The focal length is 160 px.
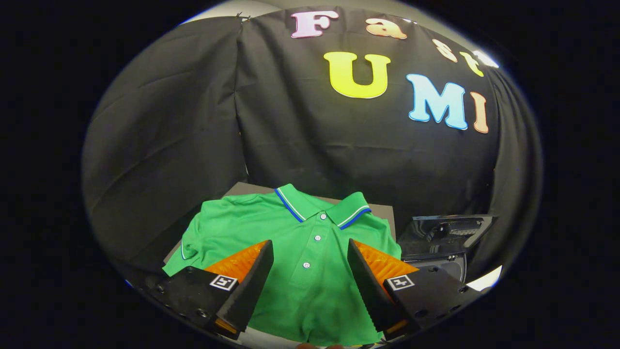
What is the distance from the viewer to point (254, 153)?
0.831 meters

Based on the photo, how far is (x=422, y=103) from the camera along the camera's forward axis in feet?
1.843

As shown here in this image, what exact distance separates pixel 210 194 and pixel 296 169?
0.513 m

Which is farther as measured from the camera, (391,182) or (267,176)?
(267,176)

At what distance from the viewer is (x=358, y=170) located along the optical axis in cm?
83.1

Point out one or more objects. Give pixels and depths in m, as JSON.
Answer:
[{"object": "counter", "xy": [378, 209], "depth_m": 0.304}, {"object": "green shirt", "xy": [310, 242], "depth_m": 0.213}]

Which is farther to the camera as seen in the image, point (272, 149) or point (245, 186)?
point (272, 149)

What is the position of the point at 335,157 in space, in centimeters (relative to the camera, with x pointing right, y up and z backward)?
(11.6, 14.2, -82.9)

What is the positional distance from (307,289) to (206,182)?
0.763m

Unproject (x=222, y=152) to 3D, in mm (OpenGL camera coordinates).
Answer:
(-475, 170, -711)

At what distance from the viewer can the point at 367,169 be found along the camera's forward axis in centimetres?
81.3

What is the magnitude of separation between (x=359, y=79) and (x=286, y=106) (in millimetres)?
404

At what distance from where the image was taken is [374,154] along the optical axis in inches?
30.19

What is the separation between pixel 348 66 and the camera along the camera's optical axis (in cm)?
56.5

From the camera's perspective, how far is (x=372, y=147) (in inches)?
29.64

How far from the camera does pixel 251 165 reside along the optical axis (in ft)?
2.918

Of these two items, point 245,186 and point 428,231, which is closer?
point 428,231

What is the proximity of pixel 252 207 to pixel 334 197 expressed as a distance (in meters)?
0.727
